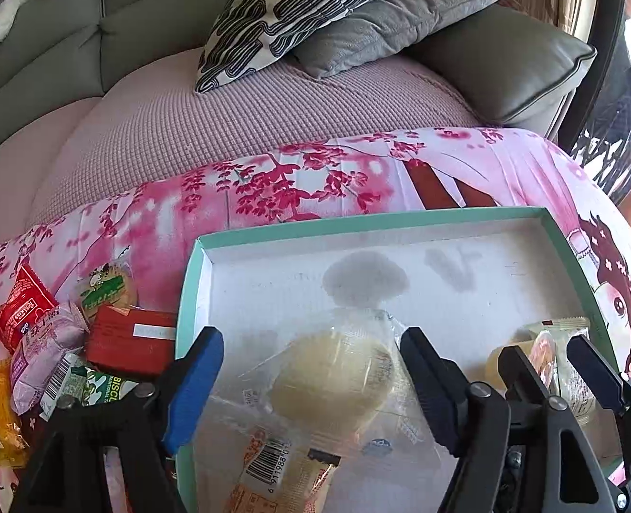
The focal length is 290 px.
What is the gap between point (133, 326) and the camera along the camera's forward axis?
5.94 inches

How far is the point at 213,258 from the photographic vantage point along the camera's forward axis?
198 mm

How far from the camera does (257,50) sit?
325mm

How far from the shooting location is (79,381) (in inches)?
5.25

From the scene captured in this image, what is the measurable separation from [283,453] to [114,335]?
0.120 m

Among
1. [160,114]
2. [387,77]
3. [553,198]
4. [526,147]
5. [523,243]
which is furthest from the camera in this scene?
[387,77]

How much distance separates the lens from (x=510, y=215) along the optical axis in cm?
20.5

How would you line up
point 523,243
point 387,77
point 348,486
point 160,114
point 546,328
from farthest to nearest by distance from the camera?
point 387,77
point 160,114
point 523,243
point 546,328
point 348,486

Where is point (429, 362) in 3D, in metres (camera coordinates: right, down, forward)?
(0.039, 0.036, 0.090)

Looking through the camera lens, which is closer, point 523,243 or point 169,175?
point 523,243

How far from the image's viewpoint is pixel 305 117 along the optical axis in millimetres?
314

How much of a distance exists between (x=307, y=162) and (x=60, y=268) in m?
0.268

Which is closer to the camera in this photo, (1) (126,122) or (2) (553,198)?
(2) (553,198)

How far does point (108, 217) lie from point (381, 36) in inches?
16.83

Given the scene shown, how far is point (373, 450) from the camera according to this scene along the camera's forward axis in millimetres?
136

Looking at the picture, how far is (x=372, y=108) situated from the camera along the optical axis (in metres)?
0.330

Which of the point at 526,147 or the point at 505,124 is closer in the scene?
the point at 526,147

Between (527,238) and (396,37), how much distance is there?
34.1 cm

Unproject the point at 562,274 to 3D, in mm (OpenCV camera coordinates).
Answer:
(211, 16, 184)

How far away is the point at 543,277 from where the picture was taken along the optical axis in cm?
19.2

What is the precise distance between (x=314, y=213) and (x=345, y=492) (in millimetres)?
197

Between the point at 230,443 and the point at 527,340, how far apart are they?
20.9 cm

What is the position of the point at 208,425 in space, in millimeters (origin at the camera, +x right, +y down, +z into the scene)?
(-63, 100, 145)
